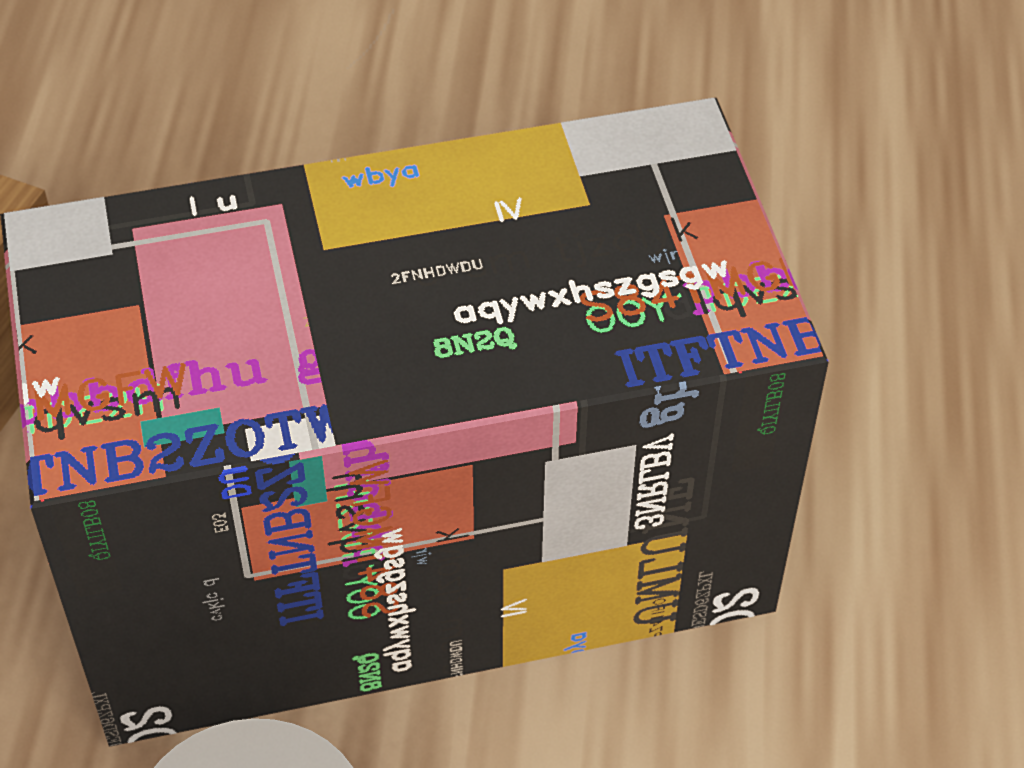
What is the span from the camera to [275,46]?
19.26 inches

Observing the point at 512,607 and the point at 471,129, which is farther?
the point at 471,129

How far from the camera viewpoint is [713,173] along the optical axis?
353 millimetres

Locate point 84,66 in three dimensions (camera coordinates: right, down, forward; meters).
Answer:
(-0.104, -0.077, 0.484)

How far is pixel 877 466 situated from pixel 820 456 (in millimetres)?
12

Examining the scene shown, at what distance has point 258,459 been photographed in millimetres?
314

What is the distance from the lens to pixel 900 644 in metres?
0.386

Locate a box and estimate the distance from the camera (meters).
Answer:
(409,413), 0.320 meters

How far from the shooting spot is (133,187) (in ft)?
1.509

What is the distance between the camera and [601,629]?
0.379 m

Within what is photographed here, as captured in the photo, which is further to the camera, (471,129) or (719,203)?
(471,129)

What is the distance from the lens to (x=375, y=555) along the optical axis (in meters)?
0.341

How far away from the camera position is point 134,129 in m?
0.471

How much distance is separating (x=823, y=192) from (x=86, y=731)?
0.206 metres

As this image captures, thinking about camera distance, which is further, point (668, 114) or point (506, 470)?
point (668, 114)

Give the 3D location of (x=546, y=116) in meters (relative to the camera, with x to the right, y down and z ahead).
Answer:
(0.008, -0.064, 0.475)

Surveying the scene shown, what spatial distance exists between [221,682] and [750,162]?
184mm

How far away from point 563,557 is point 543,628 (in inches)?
0.93
